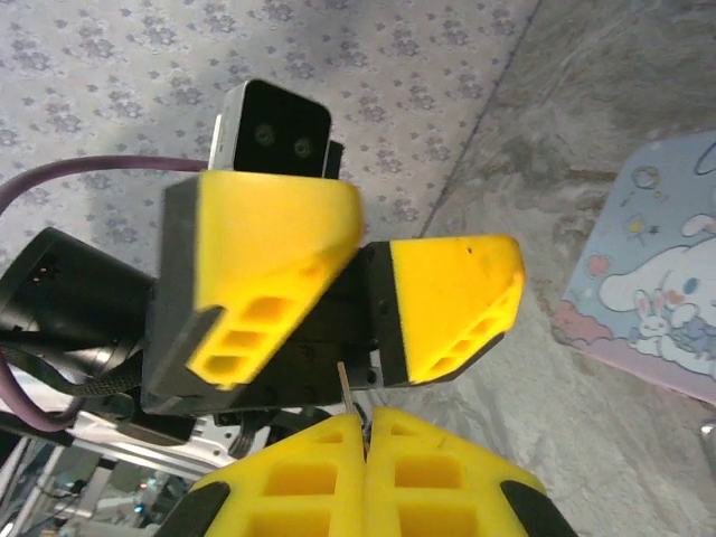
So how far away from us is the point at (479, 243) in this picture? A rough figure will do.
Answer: 15 cm or so.
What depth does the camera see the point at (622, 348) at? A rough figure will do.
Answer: About 21 cm.
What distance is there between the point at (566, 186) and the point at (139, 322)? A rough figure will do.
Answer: Around 40 cm, point to point.
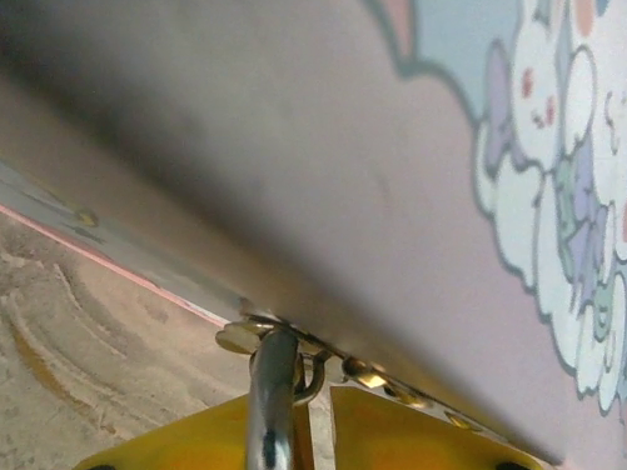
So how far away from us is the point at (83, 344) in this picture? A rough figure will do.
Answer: 9 cm or so.
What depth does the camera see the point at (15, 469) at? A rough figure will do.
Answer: About 8 cm.
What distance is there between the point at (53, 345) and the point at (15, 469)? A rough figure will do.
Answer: Around 2 cm, point to point.
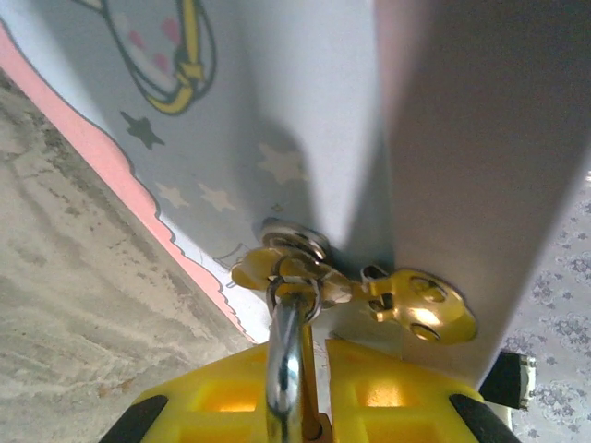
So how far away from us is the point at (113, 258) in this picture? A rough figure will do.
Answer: 9 cm or so.
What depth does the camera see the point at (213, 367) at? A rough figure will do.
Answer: About 7 cm.
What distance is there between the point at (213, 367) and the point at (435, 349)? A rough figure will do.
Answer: Around 4 cm, point to point.
